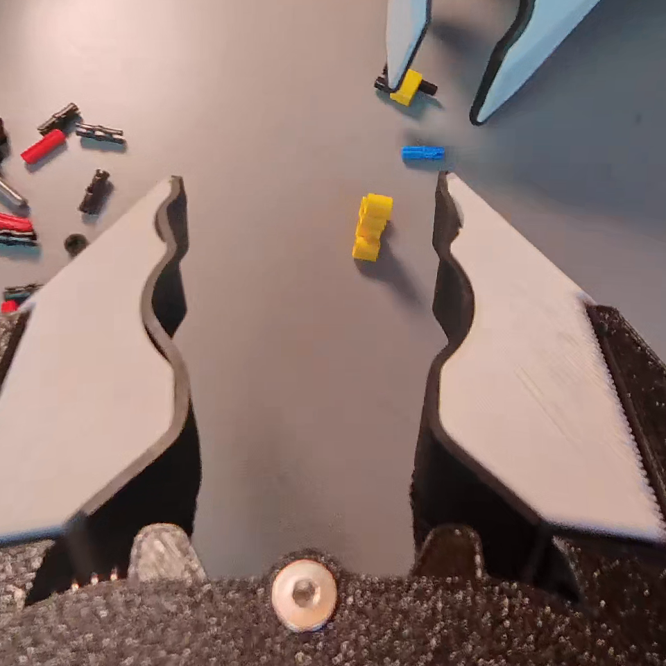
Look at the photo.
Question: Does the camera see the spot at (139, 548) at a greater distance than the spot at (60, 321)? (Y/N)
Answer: N

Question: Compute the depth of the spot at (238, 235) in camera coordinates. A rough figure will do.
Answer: 8 inches

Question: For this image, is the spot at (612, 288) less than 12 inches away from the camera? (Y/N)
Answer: Y

